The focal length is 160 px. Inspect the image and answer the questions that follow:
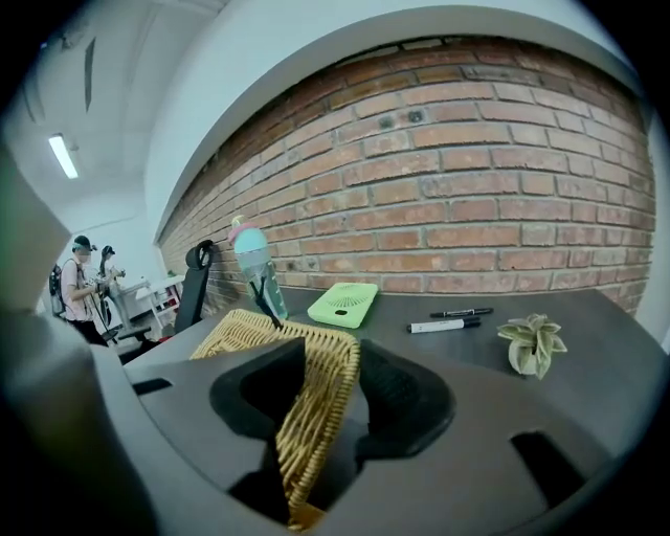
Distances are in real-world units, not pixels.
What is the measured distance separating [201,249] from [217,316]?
535 millimetres

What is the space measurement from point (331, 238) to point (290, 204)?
0.603 ft

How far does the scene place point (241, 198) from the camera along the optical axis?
604 mm

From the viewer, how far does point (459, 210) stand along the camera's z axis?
29.2 centimetres

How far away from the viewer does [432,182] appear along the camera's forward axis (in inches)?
11.84

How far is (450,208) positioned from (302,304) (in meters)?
0.47

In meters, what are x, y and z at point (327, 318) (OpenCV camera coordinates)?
(-0.014, 0.121, 0.334)

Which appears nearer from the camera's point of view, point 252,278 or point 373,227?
point 252,278

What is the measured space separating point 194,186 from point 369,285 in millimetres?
1264

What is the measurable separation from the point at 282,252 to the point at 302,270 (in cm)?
10.5

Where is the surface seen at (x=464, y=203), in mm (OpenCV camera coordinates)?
(292, -133, 282)

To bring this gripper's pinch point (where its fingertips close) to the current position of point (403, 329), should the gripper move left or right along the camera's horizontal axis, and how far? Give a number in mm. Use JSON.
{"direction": "right", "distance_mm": 144}

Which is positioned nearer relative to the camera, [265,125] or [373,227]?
[373,227]

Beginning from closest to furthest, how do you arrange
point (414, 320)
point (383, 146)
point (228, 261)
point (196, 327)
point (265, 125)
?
point (414, 320), point (383, 146), point (196, 327), point (265, 125), point (228, 261)

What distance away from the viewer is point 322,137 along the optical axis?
37.8 cm

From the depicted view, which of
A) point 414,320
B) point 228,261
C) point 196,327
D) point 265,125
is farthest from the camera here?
point 228,261

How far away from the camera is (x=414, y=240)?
14.15 inches

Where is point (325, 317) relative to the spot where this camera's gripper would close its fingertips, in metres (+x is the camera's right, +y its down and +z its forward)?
(-0.012, 0.067, 0.230)

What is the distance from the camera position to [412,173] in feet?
1.03

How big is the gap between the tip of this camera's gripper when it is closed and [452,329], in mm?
274

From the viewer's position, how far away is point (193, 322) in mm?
584

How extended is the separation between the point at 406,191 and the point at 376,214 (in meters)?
0.09

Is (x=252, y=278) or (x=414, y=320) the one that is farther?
(x=252, y=278)

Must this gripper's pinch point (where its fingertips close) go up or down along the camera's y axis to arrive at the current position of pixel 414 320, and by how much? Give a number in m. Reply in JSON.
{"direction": "down", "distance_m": 0.067}

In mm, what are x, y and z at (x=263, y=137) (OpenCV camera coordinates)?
(-257, -461, 463)

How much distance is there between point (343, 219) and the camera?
42.8cm

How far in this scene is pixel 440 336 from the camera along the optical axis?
237 millimetres
